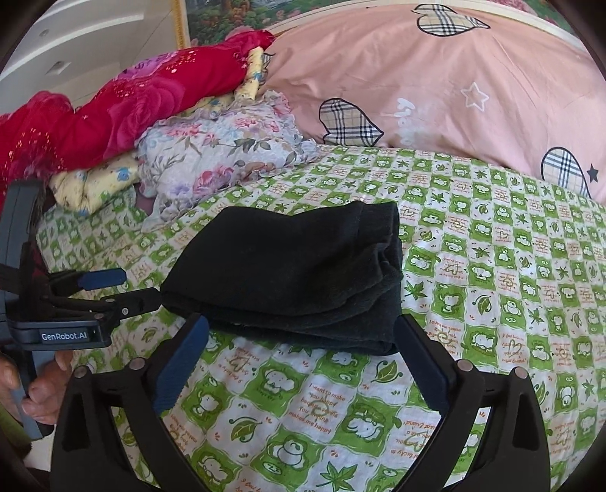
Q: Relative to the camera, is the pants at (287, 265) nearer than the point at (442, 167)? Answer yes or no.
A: Yes
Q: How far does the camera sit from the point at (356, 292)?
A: Roughly 15.1cm.
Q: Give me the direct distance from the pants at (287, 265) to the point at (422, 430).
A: Around 16.8cm, point to point.
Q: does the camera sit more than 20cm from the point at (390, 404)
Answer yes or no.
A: No
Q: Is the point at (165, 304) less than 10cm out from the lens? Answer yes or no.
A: No
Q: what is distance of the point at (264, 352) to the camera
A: 19.0cm.
